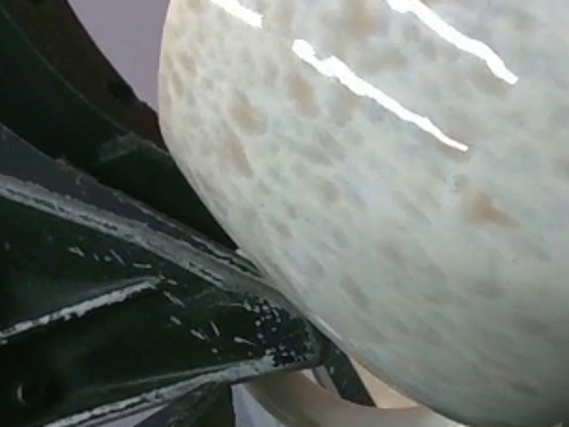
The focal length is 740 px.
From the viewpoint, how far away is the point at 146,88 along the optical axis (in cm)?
63.4

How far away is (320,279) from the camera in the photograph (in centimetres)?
9.6

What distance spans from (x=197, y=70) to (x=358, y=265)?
0.106 feet

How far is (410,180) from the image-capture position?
0.081m

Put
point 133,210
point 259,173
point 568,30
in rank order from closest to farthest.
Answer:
point 568,30, point 259,173, point 133,210

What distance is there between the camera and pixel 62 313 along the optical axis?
0.156 meters

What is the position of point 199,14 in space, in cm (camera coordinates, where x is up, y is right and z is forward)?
(2.4, -1.0, 9.7)

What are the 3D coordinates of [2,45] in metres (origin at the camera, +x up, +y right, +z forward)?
(0.037, -0.063, 0.183)

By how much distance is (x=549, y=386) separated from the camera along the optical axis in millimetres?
87

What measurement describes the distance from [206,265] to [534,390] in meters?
0.070

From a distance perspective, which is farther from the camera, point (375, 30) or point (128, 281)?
point (128, 281)

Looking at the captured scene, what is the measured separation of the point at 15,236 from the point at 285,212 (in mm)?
84

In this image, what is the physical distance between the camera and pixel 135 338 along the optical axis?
0.155 m

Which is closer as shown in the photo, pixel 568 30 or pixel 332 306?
pixel 568 30

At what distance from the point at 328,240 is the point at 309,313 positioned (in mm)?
17

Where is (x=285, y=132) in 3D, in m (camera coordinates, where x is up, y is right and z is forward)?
(0.009, 0.000, 0.090)

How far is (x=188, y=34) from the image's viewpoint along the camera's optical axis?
0.099 meters

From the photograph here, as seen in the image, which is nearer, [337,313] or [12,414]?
[337,313]

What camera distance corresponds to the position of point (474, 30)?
7.6 centimetres

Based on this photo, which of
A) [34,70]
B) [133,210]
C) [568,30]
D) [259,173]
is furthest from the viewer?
[34,70]

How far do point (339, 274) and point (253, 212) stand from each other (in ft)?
0.048

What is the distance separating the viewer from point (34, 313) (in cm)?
16.2

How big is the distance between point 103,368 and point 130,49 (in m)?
0.490
